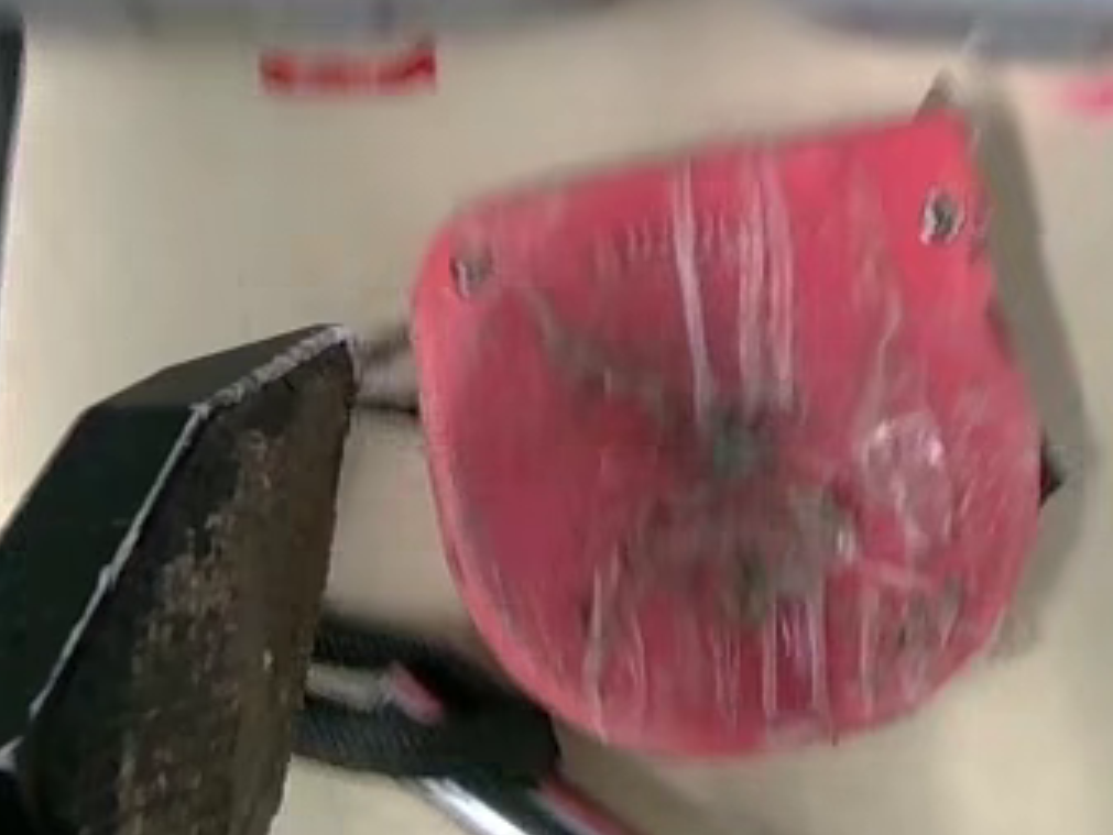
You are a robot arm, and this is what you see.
the red tape measure grip opening (inches) = 2.3
